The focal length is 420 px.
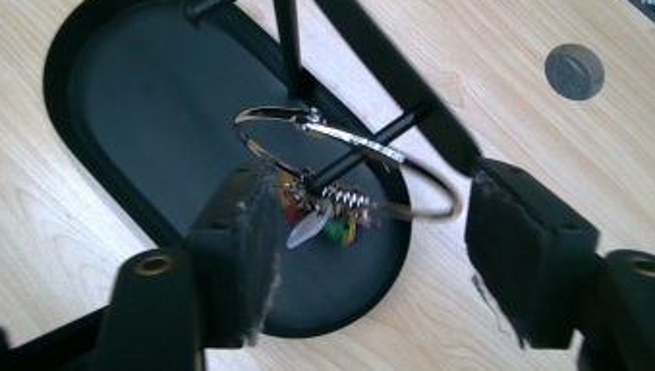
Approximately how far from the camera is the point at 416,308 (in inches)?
11.83

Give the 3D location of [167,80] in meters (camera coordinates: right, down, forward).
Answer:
(-0.124, -0.082, 0.327)

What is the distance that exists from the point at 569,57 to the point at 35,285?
1.457 ft

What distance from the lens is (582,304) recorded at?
0.071 m

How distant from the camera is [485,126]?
32.8 centimetres

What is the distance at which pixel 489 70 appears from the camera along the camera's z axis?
1.103 feet

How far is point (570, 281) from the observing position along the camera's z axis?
0.232 ft

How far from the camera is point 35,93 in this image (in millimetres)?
324

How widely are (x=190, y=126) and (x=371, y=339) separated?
0.676 ft

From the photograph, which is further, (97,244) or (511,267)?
(97,244)

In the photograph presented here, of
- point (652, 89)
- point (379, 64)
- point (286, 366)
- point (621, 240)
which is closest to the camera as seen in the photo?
point (379, 64)

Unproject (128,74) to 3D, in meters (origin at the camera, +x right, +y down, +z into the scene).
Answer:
(-0.154, -0.086, 0.328)

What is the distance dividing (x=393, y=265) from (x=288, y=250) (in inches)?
3.00

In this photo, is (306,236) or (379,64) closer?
(379,64)

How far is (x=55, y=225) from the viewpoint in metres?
0.307

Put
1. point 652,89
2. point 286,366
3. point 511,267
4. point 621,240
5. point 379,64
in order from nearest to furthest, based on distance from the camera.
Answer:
1. point 511,267
2. point 379,64
3. point 286,366
4. point 621,240
5. point 652,89

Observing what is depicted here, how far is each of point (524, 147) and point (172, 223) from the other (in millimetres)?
274

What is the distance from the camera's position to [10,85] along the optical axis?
0.325 m

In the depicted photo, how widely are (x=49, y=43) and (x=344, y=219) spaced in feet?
0.886

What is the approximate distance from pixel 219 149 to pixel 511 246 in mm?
269

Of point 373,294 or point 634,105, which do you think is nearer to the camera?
point 373,294

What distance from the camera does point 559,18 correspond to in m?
0.345

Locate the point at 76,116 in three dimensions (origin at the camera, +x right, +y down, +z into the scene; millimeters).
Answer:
(-190, -52, 321)
